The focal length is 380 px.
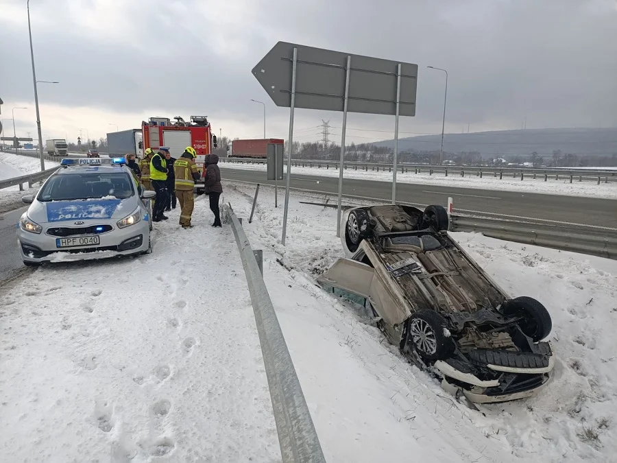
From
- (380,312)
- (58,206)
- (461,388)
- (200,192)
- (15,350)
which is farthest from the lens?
(200,192)

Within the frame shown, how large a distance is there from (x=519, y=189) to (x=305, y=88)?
60.8 ft

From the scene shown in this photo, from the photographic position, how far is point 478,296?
4.91m

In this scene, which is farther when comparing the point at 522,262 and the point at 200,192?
the point at 200,192

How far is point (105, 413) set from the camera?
8.23 feet

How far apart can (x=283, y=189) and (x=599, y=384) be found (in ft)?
52.1

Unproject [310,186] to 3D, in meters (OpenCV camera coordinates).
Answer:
(0.10, -2.50, 21.50)

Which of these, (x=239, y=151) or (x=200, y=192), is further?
(x=239, y=151)

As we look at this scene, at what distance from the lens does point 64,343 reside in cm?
342

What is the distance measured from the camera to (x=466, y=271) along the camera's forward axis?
5.26 meters

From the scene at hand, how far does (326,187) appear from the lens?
21.2 m

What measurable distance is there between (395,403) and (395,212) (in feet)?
12.4

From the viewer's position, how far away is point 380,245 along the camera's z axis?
561cm

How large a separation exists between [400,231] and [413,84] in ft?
14.5

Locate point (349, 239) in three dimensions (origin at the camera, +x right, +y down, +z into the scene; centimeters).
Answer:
(65, 12, 614)

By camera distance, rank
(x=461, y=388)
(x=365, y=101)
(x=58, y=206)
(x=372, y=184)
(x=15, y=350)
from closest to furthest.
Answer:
(x=15, y=350)
(x=461, y=388)
(x=58, y=206)
(x=365, y=101)
(x=372, y=184)

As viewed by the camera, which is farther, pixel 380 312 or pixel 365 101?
pixel 365 101

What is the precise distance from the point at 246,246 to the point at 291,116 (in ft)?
13.4

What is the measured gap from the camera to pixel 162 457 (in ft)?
7.09

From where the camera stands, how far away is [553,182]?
25.3 m

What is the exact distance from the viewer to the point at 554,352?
4.47 metres

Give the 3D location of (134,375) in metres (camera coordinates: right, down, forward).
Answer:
(-1.34, 1.11, 2.96)

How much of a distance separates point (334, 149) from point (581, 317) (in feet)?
241
